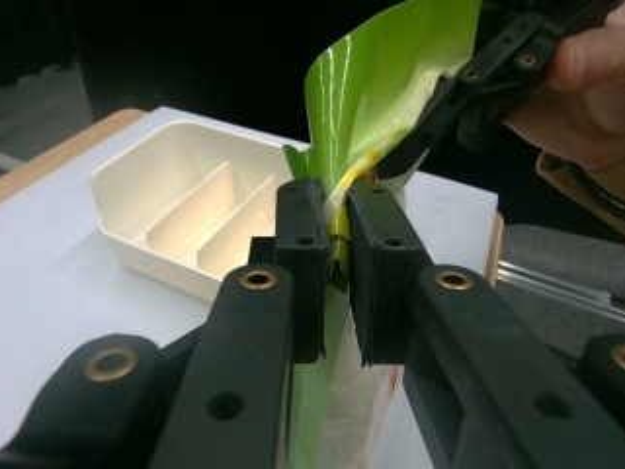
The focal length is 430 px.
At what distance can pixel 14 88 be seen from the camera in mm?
2144

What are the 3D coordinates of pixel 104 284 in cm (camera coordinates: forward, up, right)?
(38.5, -4.6, -19.2)

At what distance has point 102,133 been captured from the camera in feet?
2.01

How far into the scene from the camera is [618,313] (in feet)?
4.02

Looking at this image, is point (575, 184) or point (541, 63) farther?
point (575, 184)

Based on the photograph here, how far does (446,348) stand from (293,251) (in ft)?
0.11

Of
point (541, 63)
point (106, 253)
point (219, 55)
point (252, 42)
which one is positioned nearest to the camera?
point (541, 63)

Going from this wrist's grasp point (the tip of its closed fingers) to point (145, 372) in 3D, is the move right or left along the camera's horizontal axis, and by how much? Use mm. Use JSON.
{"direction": "left", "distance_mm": 25}

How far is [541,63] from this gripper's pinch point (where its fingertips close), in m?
0.12

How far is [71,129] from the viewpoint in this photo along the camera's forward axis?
6.033 feet

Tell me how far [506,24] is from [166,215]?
0.952 feet

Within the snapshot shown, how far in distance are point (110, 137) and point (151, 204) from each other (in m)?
0.23

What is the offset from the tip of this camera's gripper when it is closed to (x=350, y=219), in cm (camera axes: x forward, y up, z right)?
(-0.6, -0.1, 0.7)

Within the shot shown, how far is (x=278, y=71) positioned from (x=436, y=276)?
1115mm

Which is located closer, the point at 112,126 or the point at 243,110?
the point at 112,126

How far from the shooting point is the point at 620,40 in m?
0.18

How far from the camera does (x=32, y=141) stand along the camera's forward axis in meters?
1.76

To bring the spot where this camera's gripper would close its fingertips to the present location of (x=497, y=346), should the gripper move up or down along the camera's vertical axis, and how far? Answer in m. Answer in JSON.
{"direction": "down", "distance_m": 0.020}

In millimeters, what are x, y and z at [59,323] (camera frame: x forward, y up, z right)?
(350, -75, -213)

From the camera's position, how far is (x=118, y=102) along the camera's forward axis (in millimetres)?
1436

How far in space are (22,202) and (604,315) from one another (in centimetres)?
140.8

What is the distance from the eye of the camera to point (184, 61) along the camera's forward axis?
4.120 ft

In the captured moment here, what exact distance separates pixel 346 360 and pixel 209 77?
126.4cm

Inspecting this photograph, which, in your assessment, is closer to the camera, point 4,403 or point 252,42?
point 4,403

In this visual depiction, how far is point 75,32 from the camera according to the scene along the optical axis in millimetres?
1294

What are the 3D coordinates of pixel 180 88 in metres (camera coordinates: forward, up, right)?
(1.315, 0.456, -0.413)

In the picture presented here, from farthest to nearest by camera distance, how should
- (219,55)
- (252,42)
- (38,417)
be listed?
(219,55)
(252,42)
(38,417)
